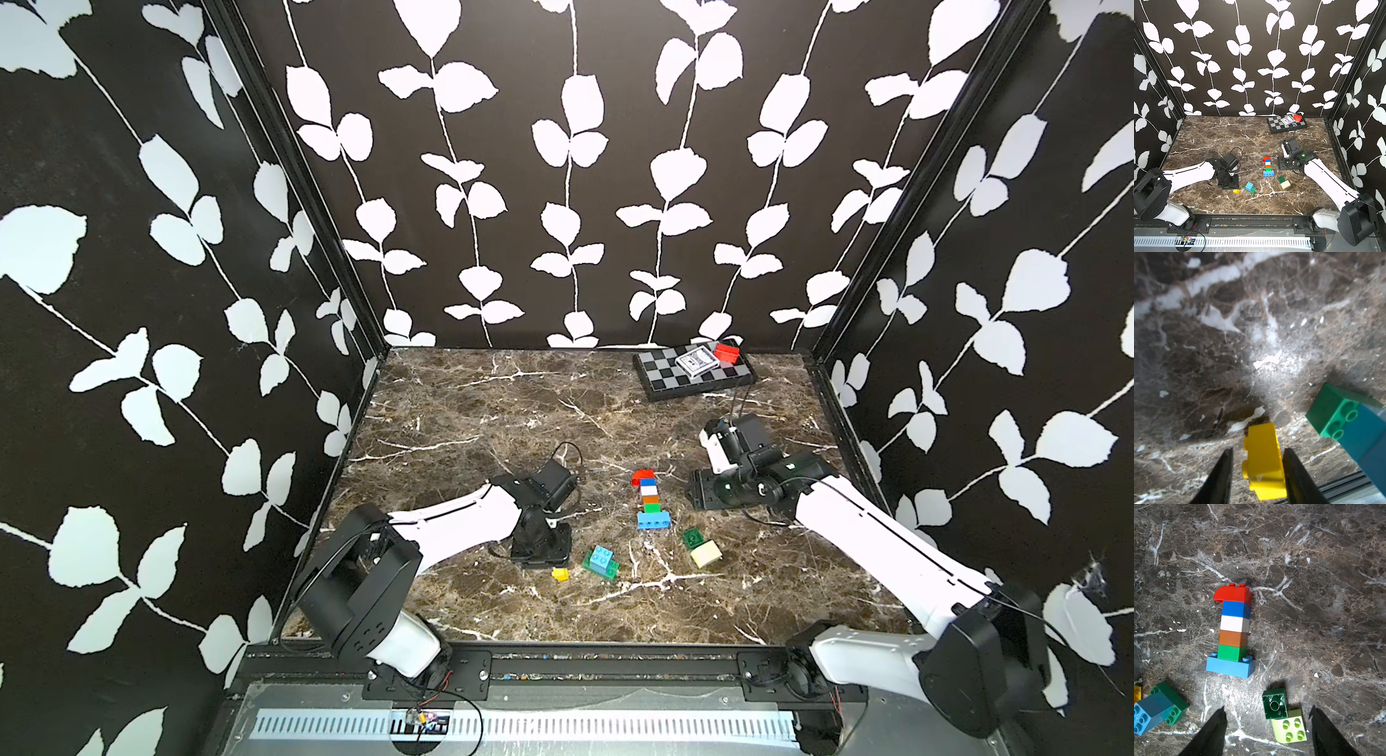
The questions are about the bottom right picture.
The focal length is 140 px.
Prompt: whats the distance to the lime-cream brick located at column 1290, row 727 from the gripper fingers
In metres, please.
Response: About 0.127 metres.

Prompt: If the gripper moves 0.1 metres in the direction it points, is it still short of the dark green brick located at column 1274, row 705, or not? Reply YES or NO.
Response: NO.

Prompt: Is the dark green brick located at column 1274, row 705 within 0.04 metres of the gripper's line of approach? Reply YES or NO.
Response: NO.

